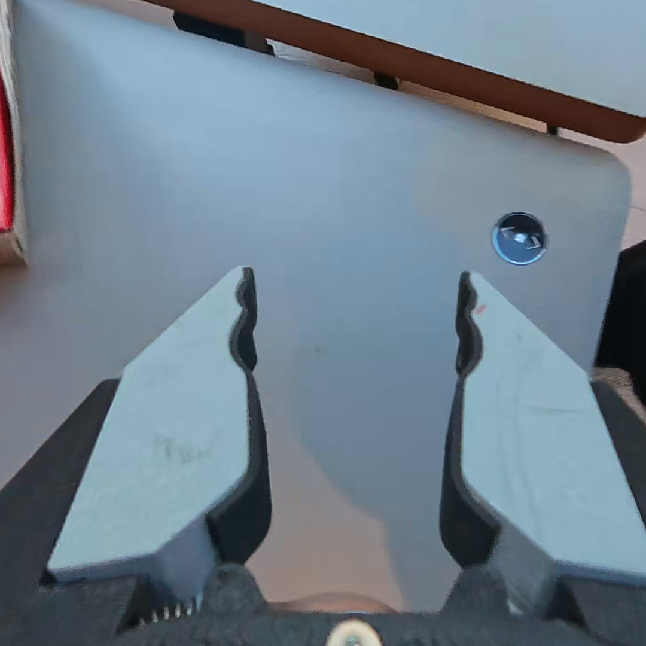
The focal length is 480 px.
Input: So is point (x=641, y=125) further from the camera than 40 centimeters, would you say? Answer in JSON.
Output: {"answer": false}
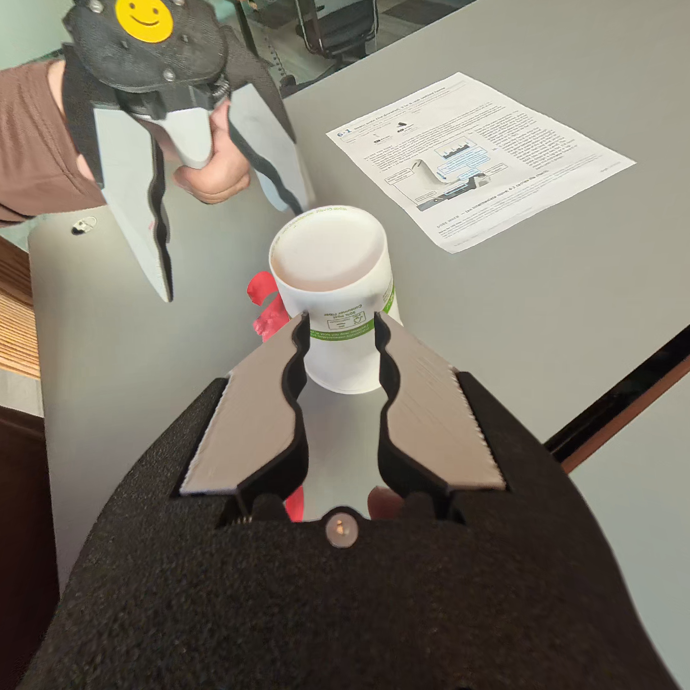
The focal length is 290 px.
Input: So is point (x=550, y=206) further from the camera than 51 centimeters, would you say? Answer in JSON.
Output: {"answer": false}
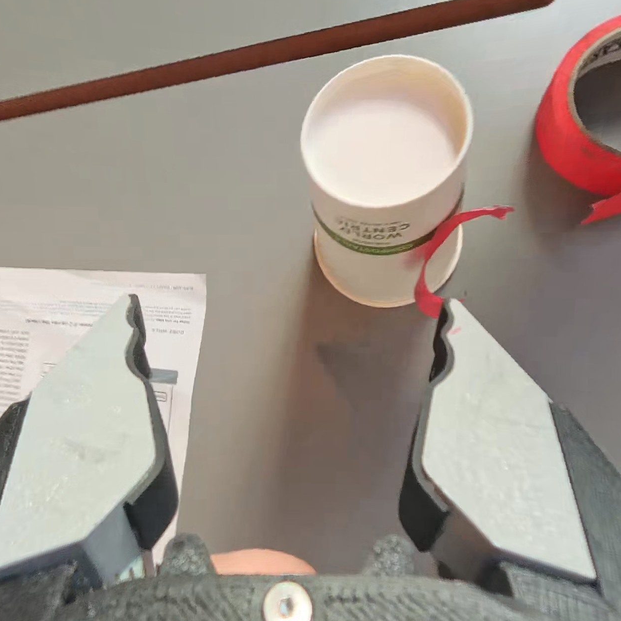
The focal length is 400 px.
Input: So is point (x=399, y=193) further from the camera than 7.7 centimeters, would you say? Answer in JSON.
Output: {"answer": true}
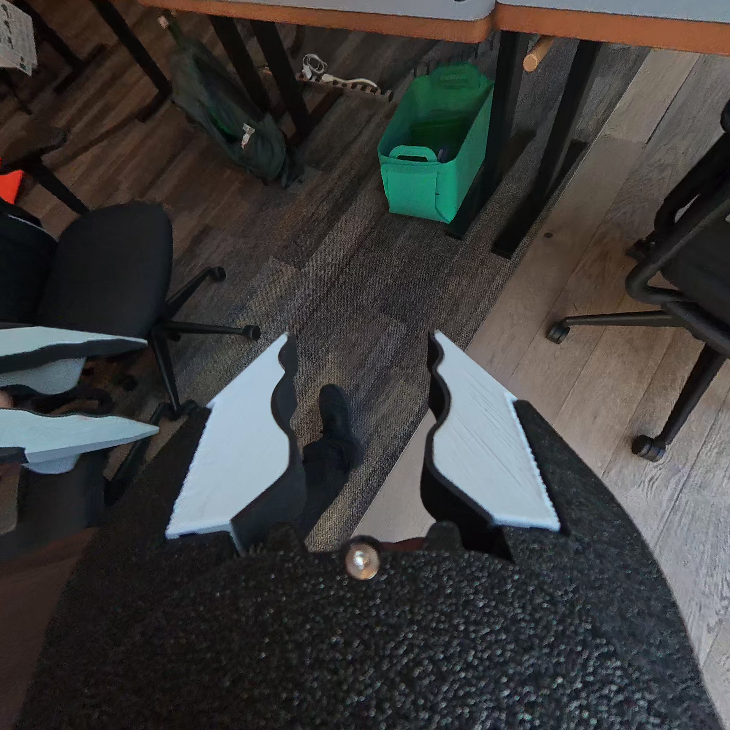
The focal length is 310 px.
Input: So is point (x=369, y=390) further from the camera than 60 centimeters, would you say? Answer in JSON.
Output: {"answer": true}
